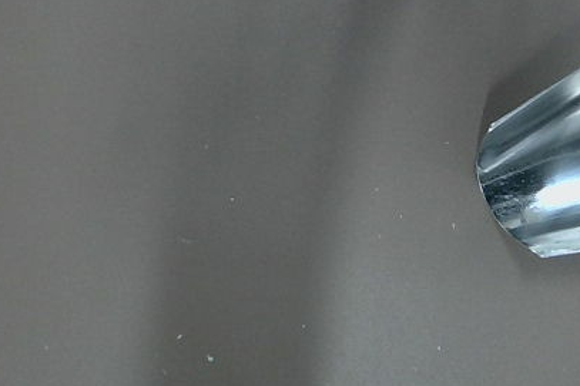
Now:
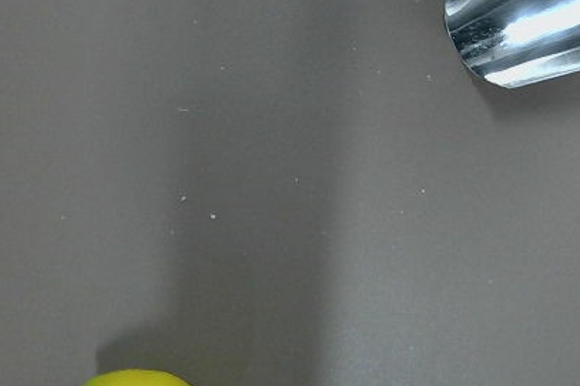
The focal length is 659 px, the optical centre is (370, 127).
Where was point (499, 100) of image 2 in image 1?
[527, 258]
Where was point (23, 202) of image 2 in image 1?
[3, 327]
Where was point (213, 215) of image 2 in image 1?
[210, 357]
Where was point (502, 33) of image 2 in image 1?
[539, 193]
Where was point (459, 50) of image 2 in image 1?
[490, 203]
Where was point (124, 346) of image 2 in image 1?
out of view
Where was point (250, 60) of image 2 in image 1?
[262, 192]
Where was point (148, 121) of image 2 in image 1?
[147, 250]
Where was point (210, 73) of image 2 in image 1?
[218, 203]
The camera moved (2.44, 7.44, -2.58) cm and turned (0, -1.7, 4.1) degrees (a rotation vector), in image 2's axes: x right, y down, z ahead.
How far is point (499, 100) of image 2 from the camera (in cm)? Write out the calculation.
Match in image 1: (527, 258)
Lens distortion: small
With the camera's turn undone = (527, 258) rotated by (0, 1.7, -4.1) degrees = (557, 247)
Disparity in y = 247 - 100 = 147 px
Pixels from centre = 247 - 127 = 120 px
Depth = (focal length * move down - pixels from centre * move ahead) / disparity = (659 * 7.44 - 120 * (-2.58)) / 147 = (4902.96 - (-309.6)) / 147 = 5212.56 / 147 = 35.5 cm
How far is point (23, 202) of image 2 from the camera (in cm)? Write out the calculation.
Match in image 1: (3, 327)
Lens distortion: small
With the camera's turn undone = (3, 327) rotated by (0, 1.7, -4.1) degrees = (43, 349)
Disparity in y = 349 - 202 = 147 px
Pixels from centre = 349 - 127 = 222 px
Depth = (focal length * move down - pixels from centre * move ahead) / disparity = (659 * 7.44 - 222 * (-2.58)) / 147 = (4902.96 - (-572.76)) / 147 = 5475.72 / 147 = 37.2 cm
